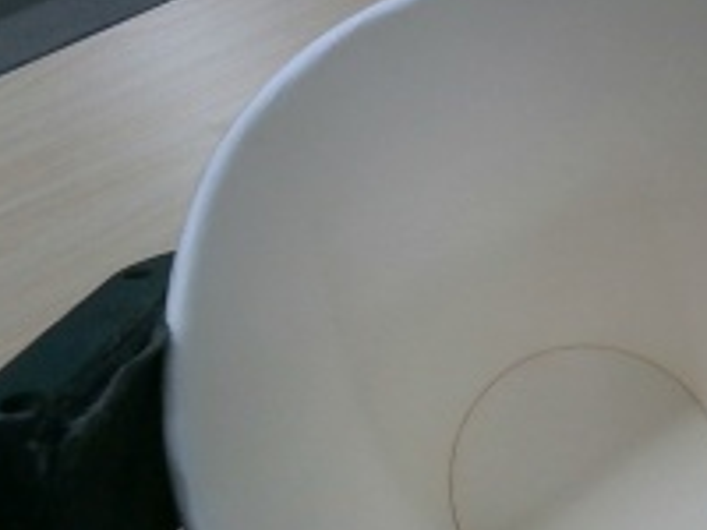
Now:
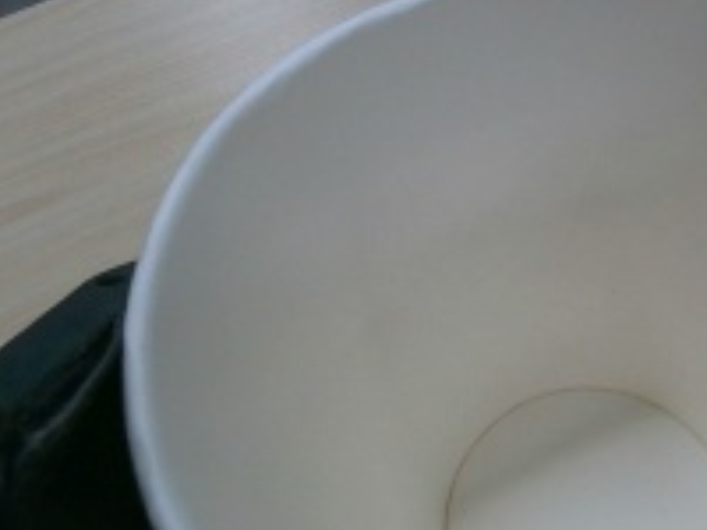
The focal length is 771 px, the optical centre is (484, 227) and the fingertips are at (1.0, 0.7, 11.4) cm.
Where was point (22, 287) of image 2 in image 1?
out of view
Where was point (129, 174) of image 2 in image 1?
[62, 229]
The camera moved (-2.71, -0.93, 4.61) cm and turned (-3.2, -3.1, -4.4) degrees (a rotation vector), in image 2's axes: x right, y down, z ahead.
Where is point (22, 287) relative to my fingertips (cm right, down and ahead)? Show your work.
In image 1: out of view, so can't triangulate
Depth ~ 20.7 cm
Right of the camera = (x - centre x) * depth / focal length = (22 - 484) * 20.7 / 771 = -12.4 cm
Down from the camera = (y - centre y) * depth / focal length = (287 - 227) * 20.7 / 771 = 1.6 cm
From the fingertips = (right, down, depth) - fingertips = (-12.4, 1.6, 20.7) - (1.0, 0.7, 11.4) = (-13.4, 0.9, 9.3) cm
Between the fingers? no
